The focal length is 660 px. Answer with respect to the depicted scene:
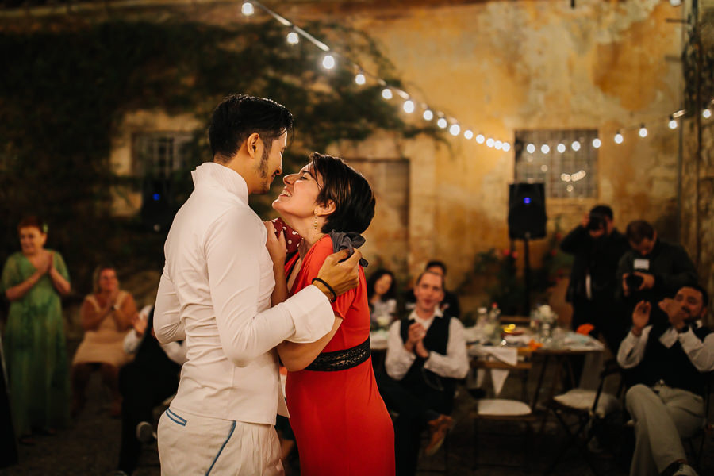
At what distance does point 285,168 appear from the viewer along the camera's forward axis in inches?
361

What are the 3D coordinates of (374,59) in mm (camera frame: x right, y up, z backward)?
(241, 2407, -8953)

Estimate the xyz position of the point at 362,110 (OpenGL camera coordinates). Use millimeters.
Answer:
(70, 1736, -9031)

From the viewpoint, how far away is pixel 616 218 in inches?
336

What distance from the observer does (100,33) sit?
9.33 m

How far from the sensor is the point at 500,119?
875 centimetres

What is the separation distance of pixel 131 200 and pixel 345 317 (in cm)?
800

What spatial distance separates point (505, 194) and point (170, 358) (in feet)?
18.1

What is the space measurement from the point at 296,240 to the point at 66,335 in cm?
804

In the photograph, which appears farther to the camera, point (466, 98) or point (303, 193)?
point (466, 98)

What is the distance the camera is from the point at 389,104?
898 cm

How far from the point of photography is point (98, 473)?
428 centimetres

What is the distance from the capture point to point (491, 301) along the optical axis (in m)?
8.56

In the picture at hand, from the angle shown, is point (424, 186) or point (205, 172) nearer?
point (205, 172)

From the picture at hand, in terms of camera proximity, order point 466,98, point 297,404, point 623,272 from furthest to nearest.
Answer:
point 466,98
point 623,272
point 297,404

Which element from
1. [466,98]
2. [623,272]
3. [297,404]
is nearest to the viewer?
[297,404]

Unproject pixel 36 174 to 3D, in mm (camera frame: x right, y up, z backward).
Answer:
(-4511, 887, -9312)

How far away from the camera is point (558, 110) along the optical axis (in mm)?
8672

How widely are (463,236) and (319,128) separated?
2.44 m

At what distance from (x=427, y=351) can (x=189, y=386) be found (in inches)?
110

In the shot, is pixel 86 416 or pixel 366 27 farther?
pixel 366 27

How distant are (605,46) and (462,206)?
2.78 metres

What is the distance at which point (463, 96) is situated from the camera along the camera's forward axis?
8812 mm
